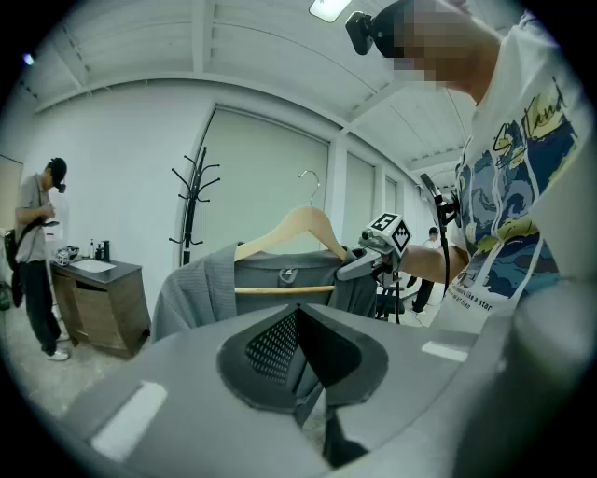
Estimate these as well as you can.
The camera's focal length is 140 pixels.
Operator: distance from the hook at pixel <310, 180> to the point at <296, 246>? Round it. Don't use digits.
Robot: Eighty-two centimetres.
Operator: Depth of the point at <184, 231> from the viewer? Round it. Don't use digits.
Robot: One hundred twelve centimetres.
